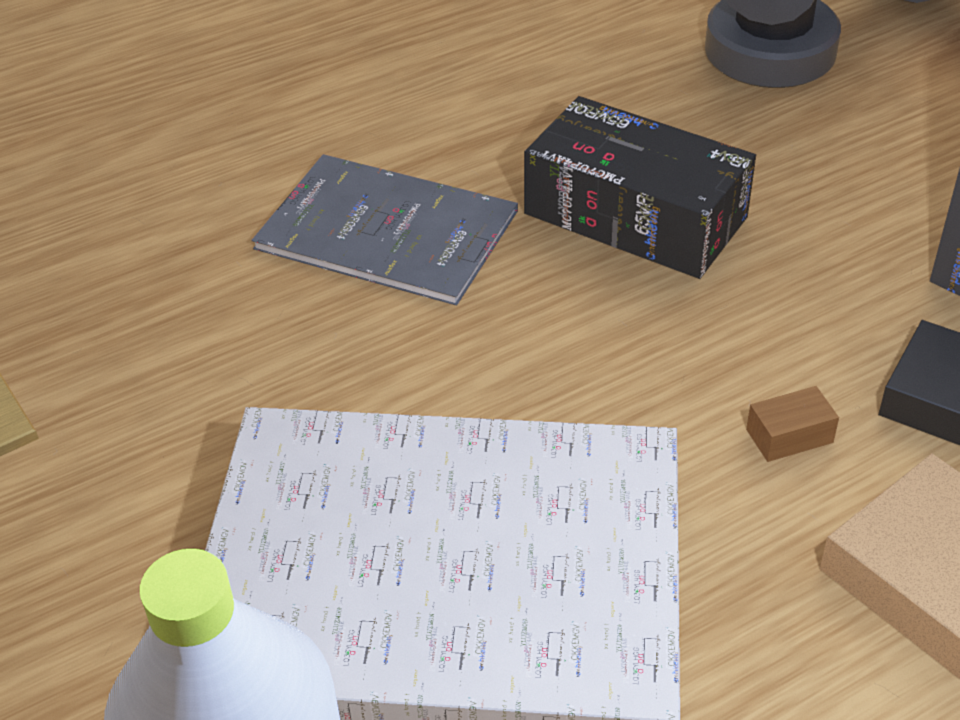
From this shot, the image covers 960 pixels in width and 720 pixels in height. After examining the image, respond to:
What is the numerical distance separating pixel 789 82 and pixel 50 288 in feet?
2.09

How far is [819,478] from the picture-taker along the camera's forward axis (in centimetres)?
91.5

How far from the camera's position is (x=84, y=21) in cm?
133.2

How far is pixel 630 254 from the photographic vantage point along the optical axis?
107.5 centimetres

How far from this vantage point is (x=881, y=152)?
115.7 centimetres

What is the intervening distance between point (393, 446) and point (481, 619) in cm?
13.9

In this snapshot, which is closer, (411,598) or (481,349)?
(411,598)

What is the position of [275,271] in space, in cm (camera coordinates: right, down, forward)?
(-15.5, -6.7, 107.2)

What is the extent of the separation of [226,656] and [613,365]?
0.54 metres

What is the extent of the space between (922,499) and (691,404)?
17.2 cm

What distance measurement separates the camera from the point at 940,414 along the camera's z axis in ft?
3.02

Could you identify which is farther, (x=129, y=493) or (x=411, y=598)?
(x=129, y=493)

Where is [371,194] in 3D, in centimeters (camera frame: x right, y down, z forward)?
(-8.6, -13.1, 112.1)

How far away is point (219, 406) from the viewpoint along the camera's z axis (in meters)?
0.97

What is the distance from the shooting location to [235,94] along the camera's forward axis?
48.83 inches

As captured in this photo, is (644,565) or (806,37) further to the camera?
(806,37)

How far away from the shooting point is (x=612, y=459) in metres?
0.86
